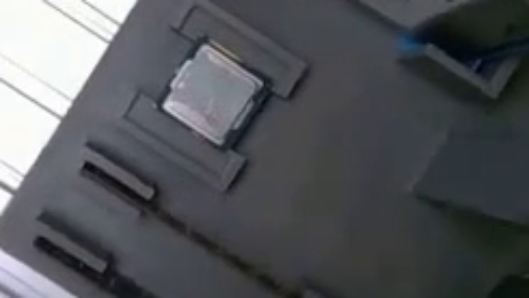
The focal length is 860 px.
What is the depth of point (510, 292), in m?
0.325
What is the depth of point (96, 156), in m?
0.343
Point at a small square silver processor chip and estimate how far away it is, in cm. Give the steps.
Location: (214, 93)
Edge pixels: (179, 72), (248, 117)
Apparent size = sqrt((248 - 179)^2 + (117 - 72)^2) = 82 px
Physical size ≈ 3.4 cm
Depth = focal length * physical size / apparent size = 860 * 3.4 / 82 = 35.7 cm
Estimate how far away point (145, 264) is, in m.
0.367
